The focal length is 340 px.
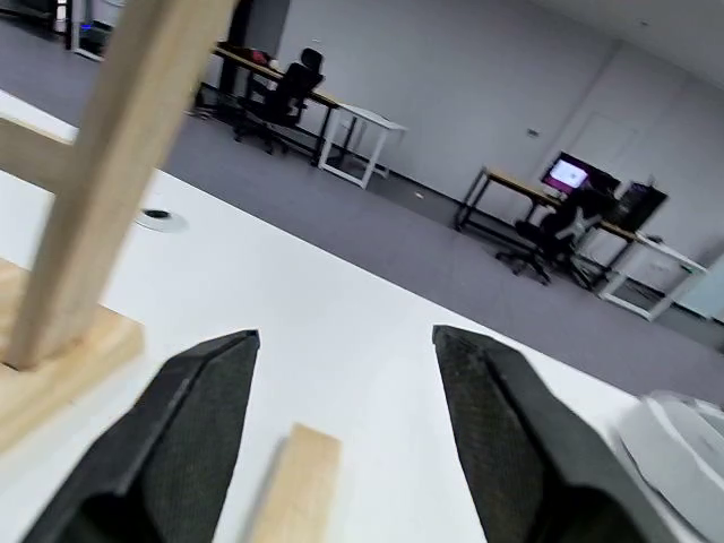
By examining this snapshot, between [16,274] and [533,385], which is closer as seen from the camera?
[533,385]

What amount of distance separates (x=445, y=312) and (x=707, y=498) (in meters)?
0.277

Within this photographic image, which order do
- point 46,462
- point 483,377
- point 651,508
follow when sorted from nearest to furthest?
point 651,508 → point 483,377 → point 46,462

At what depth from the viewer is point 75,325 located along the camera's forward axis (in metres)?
0.196

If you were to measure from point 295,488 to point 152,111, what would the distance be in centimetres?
20.0

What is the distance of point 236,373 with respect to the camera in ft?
0.277

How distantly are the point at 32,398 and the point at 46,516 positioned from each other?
0.603 feet

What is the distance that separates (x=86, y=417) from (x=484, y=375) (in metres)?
0.219

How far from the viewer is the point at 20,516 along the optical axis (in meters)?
0.153

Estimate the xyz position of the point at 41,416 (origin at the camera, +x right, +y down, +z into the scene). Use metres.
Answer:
(-0.168, 0.062, 0.180)

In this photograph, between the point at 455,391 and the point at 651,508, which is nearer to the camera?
the point at 651,508

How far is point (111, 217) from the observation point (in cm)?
16.4

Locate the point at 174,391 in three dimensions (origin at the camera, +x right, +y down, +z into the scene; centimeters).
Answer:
(-3.3, 1.7, 6.3)

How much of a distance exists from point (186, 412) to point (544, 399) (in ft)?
0.209

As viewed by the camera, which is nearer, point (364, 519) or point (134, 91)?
point (134, 91)

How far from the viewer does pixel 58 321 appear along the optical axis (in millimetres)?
179

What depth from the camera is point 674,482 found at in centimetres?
28.1

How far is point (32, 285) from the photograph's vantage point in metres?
0.163

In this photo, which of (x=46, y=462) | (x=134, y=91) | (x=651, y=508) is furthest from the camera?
(x=46, y=462)

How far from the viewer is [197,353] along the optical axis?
0.074 metres

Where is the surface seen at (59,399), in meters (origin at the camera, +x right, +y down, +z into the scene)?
(-0.163, 0.054, 0.187)

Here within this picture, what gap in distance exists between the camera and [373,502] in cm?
21.1

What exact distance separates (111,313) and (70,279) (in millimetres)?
70
